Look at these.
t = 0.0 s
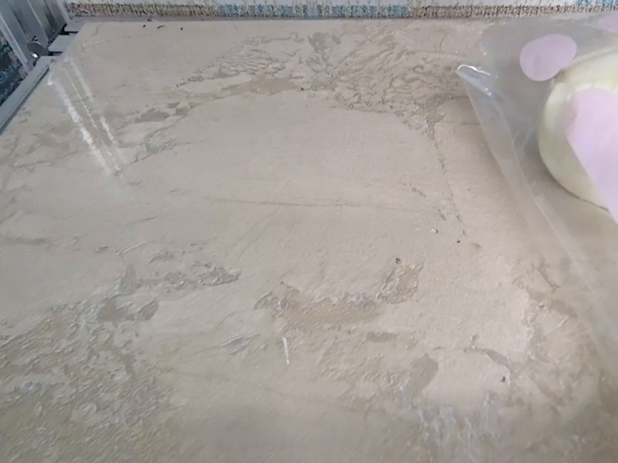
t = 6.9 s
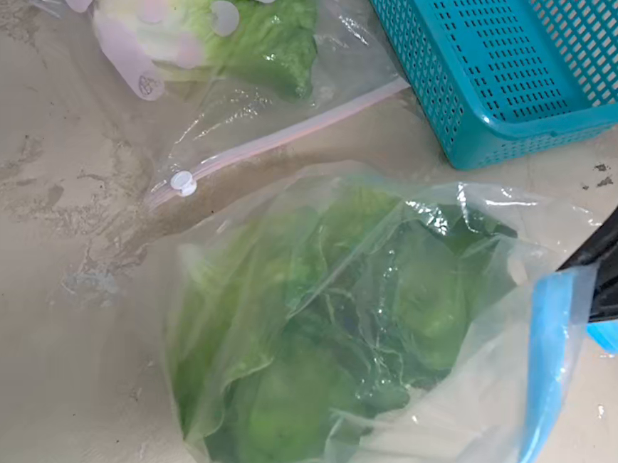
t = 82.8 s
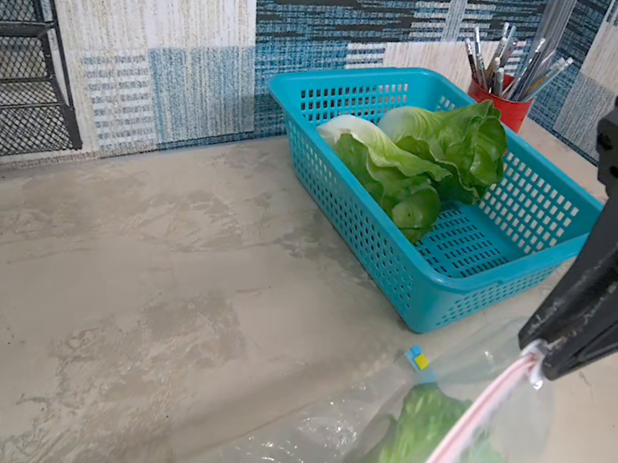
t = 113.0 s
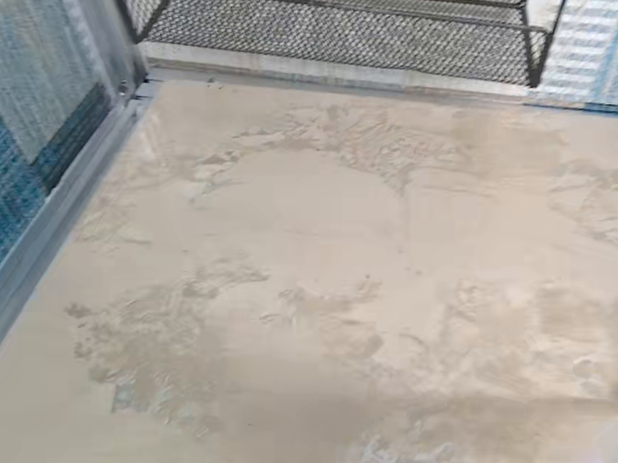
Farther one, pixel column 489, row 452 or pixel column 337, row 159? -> pixel column 337, row 159
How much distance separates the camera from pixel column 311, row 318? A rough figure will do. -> 33 cm
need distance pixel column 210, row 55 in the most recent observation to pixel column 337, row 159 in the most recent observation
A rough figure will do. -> 18 cm
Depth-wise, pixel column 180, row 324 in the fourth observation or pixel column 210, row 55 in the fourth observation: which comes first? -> pixel column 180, row 324 in the fourth observation
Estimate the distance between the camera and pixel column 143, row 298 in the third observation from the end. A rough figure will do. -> 36 cm
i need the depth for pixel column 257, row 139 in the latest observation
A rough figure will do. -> 46 cm
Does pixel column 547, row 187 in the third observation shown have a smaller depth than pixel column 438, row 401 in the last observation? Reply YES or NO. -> NO
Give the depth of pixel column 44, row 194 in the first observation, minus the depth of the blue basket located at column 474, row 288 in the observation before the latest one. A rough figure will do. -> -9 cm
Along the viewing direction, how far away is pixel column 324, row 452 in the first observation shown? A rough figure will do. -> 16 cm
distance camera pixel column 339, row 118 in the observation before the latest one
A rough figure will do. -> 57 cm
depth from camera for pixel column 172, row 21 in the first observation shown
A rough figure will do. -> 38 cm
